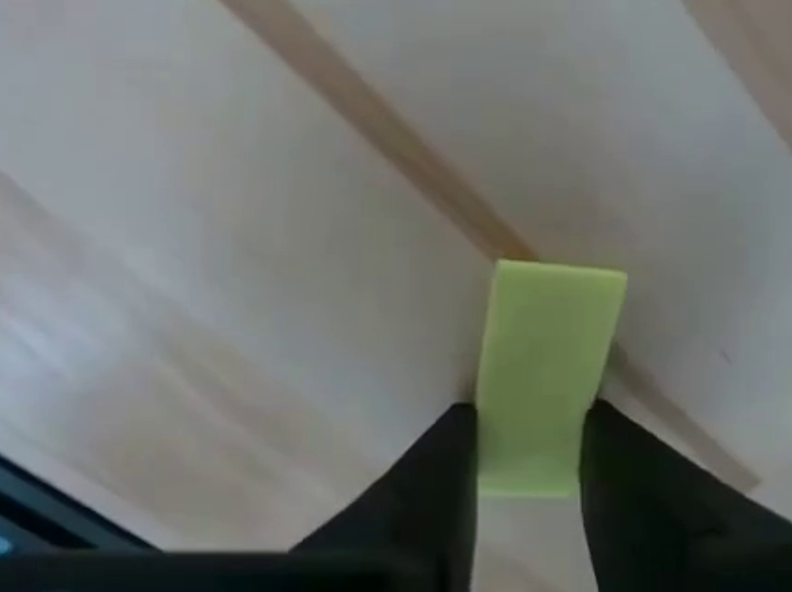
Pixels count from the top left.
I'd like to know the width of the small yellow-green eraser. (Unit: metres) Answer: roughly 0.019m
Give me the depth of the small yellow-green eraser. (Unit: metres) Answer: 0.087m.
